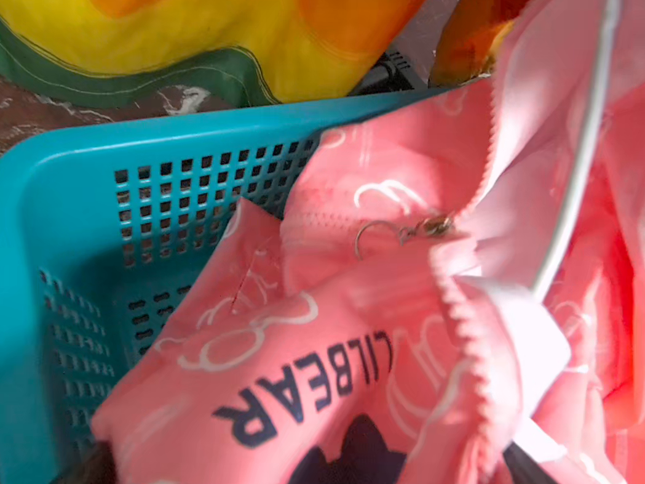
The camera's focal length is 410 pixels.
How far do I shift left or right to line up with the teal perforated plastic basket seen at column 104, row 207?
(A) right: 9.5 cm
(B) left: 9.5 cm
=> (B) left: 9.5 cm
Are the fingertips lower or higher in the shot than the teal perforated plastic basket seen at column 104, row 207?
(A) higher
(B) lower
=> (B) lower
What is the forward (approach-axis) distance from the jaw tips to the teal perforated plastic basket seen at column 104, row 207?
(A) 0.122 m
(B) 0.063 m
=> (A) 0.122 m
